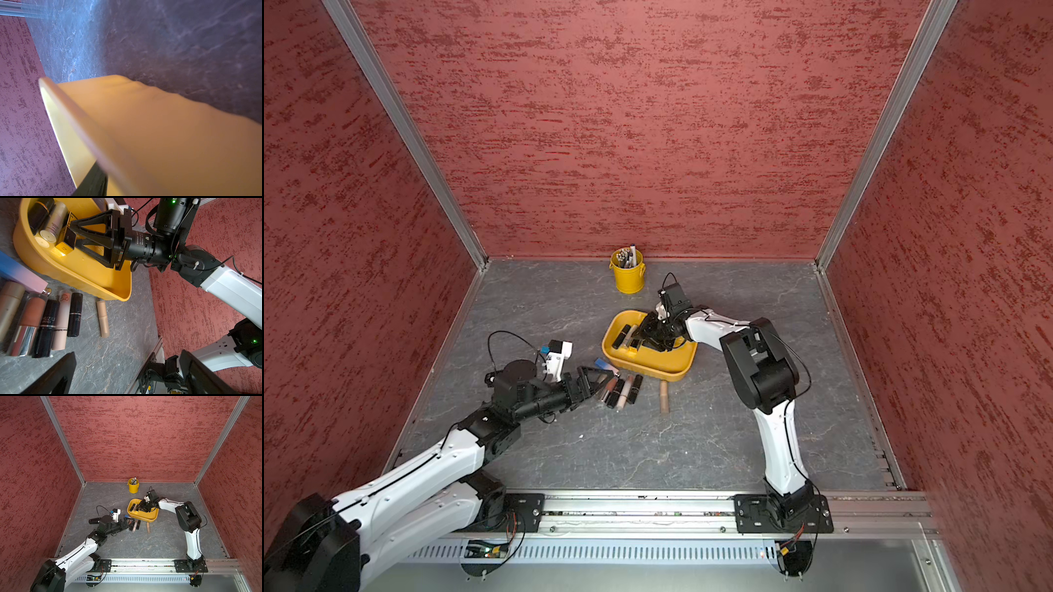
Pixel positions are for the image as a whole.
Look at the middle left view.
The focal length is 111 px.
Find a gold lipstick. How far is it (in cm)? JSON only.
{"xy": [64, 246], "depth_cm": 20.1}
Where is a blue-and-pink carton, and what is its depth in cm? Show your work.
Pixel: (6, 266)
Edge pixels: (4, 278), (14, 260)
Size in pixels = sqrt((14 - 4)^2 + (278 - 260)^2) = 21 px
Actual size ≈ 2.4 cm
Distance = focal length * actual size / size in pixels = 111 * 2.4 / 21 = 12.7 cm
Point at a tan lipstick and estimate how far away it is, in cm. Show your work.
Pixel: (102, 318)
Edge pixels: (100, 300), (105, 337)
Size in pixels = sqrt((105 - 100)^2 + (337 - 300)^2) = 37 px
Actual size ≈ 8.6 cm
Distance = focal length * actual size / size in pixels = 111 * 8.6 / 37 = 25.8 cm
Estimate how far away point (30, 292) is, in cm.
15.5
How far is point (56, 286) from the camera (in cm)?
19.7
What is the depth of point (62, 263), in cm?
21.0
